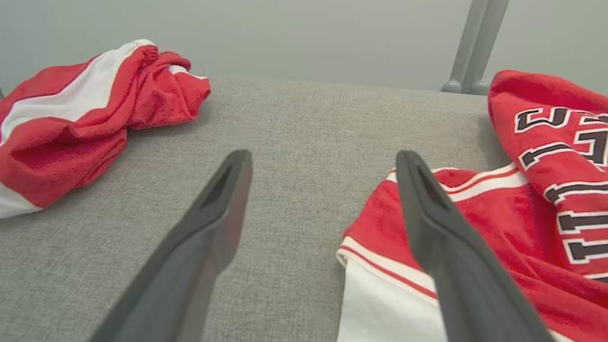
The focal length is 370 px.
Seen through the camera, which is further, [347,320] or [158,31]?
[158,31]

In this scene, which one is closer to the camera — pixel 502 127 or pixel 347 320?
pixel 347 320

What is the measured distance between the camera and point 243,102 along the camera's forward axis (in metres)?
0.339

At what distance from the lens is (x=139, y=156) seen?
0.880ft

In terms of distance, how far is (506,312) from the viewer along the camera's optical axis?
6.5 centimetres

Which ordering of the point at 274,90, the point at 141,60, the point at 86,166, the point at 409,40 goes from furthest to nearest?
the point at 409,40 > the point at 274,90 > the point at 141,60 > the point at 86,166

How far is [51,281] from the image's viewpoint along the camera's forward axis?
19.1cm

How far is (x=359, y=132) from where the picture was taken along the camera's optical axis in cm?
30.5

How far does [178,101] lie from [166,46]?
407mm

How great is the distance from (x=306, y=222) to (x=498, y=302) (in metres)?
0.163

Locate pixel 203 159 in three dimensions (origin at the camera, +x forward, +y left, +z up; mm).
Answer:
(269, 74, 9)

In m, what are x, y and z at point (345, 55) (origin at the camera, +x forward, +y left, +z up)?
(0.626, -0.073, 0.204)

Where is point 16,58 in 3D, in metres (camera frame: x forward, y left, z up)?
(0.659, 0.537, 0.209)

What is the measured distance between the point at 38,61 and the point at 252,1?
42.6cm

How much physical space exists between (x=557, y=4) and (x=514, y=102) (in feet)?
1.294

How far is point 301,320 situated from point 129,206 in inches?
5.07

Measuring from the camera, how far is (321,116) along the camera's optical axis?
0.324 meters

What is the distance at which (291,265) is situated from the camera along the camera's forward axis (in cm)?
20.3

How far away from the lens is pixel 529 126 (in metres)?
0.251

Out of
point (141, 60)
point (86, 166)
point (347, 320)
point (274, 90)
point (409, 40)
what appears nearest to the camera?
point (347, 320)

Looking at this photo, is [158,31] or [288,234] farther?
[158,31]

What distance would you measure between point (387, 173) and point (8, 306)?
9.15 inches

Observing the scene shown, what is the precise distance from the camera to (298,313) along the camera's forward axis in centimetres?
18.3
